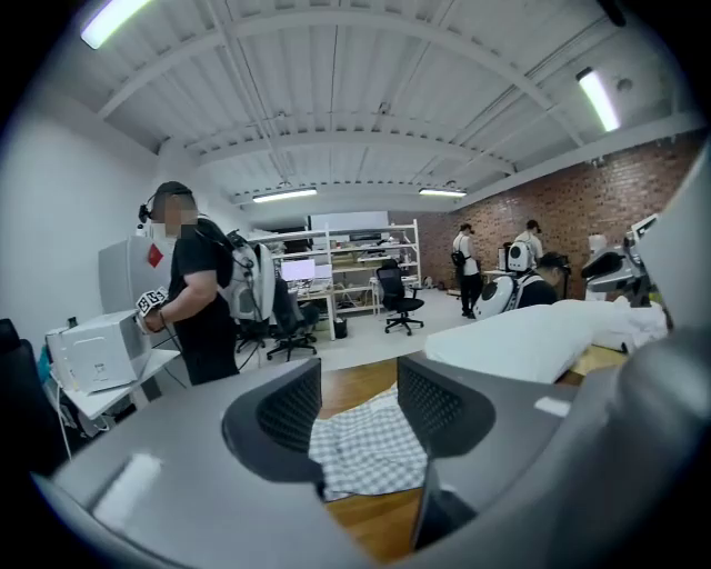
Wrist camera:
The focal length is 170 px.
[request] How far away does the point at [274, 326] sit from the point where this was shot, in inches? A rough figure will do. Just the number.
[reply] 69
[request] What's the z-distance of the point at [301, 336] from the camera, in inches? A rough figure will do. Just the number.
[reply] 80
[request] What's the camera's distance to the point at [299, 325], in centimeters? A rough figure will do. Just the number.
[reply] 184
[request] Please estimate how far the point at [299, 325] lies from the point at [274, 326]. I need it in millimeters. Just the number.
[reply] 279
